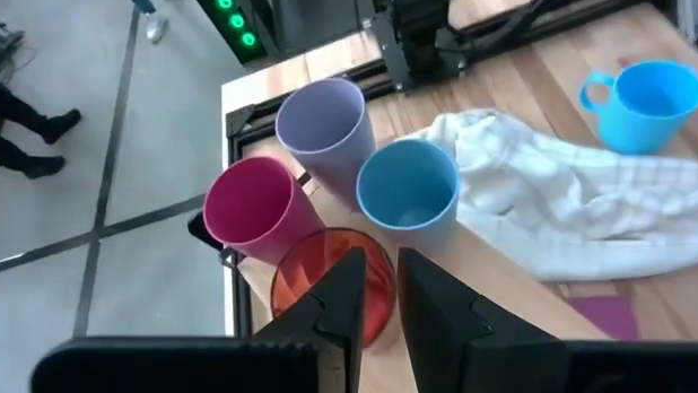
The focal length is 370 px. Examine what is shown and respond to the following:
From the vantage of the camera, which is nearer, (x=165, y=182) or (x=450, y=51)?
(x=450, y=51)

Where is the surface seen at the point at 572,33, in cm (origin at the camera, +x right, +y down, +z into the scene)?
(36.9, -27.0, 59.8)

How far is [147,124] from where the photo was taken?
7.451ft

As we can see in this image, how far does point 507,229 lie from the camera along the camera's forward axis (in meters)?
0.451

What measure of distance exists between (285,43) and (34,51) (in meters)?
2.680

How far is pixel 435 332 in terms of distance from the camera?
72 millimetres

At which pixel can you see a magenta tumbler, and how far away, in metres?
[255, 204], 0.323 metres

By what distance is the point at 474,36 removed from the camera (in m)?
0.628

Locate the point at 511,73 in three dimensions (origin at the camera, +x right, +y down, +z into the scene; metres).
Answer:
(0.266, -0.201, 0.597)

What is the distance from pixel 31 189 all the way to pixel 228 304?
255.6 cm

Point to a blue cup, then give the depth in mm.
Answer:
(408, 192), 340 mm

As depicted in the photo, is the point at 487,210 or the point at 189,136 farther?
the point at 189,136

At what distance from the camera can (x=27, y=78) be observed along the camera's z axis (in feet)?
9.861

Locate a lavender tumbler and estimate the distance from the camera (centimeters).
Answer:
[323,121], 32.7 centimeters

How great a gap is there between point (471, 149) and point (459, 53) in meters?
0.223

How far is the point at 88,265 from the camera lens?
186.0 cm

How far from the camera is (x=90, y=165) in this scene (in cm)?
225.0

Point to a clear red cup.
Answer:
(310, 264)

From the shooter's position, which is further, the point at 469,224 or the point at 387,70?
the point at 387,70

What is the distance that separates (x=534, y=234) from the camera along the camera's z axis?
1.503 ft

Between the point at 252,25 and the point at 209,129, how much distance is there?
2.013 ft
